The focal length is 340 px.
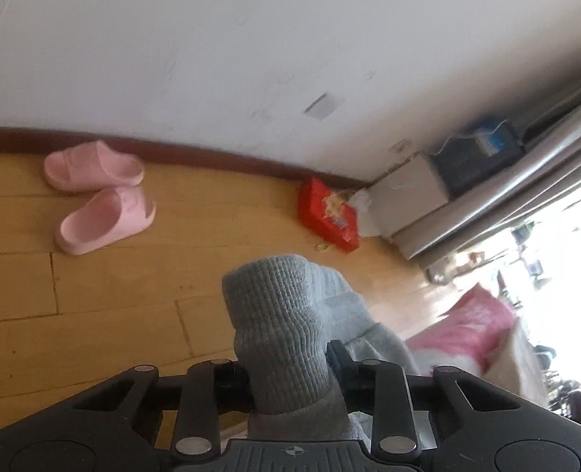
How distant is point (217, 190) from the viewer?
93.4 centimetres

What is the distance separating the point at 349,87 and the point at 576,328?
255.3cm

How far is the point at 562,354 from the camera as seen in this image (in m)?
1.83

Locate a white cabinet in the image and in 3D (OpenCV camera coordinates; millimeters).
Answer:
[410,191], at (506, -194, 1402)

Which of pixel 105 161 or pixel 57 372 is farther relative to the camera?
pixel 105 161

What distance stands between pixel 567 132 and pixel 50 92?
163.6 cm

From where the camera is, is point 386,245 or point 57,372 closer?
point 57,372

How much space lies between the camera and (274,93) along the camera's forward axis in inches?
32.11

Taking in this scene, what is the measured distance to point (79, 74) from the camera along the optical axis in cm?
53.1

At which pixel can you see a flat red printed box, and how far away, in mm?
[329, 215], 1157 mm

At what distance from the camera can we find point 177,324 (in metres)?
0.67

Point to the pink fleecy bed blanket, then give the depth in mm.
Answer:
(473, 325), 502 mm

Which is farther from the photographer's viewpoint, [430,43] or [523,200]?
[523,200]

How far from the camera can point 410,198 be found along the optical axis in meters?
1.40

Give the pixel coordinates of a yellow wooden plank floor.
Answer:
(18, 293)

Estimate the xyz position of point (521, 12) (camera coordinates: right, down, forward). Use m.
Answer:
(0.647, -0.657, 0.662)

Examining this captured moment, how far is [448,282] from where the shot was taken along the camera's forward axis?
5.990 ft

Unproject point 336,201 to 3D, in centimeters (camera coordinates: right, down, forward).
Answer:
(16.4, -12.5, 122.5)

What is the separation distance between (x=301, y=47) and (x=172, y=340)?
27.03 inches

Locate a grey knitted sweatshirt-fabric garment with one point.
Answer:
[280, 330]

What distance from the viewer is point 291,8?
590 mm

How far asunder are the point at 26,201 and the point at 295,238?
0.76 metres
